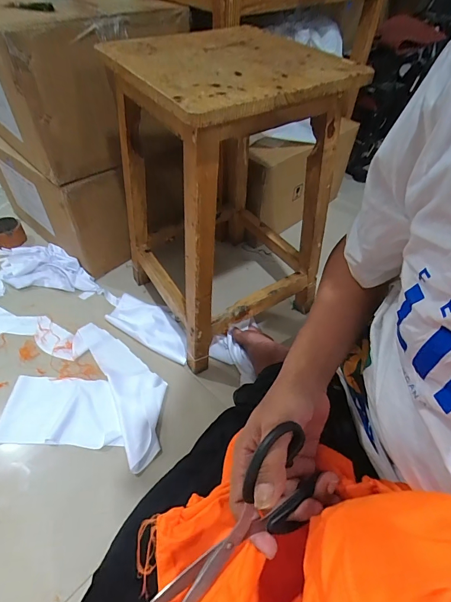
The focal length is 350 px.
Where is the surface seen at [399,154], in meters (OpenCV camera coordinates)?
(0.139, -0.117, 0.280)

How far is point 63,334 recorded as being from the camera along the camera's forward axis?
76.8cm

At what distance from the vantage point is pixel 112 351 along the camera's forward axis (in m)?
0.745

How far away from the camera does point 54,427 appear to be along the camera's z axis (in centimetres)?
63.2

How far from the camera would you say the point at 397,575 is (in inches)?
8.05

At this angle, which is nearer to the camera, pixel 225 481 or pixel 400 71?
pixel 225 481

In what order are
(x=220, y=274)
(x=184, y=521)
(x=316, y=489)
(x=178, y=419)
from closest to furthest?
1. (x=316, y=489)
2. (x=184, y=521)
3. (x=178, y=419)
4. (x=220, y=274)

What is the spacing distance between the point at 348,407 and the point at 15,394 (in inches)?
23.95

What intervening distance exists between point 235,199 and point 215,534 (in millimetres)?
710

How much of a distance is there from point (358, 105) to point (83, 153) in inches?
33.74

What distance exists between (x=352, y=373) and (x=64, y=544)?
496mm

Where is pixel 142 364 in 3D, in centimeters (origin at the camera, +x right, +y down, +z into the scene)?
(-17.2, 13.1, 72.9)

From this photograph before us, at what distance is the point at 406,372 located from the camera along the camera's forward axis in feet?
1.026

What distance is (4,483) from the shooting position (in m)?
0.573

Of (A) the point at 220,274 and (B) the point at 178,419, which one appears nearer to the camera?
(B) the point at 178,419

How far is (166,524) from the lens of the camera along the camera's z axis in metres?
0.374

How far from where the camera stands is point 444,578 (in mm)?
196

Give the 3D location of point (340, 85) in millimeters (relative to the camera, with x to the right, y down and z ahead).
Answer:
(149, -282, 458)

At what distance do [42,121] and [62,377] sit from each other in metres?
0.467

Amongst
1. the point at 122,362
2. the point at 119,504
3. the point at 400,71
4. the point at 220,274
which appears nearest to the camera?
the point at 119,504

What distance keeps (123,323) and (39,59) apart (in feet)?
1.618

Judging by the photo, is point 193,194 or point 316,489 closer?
point 316,489

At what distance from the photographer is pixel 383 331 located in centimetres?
38.3
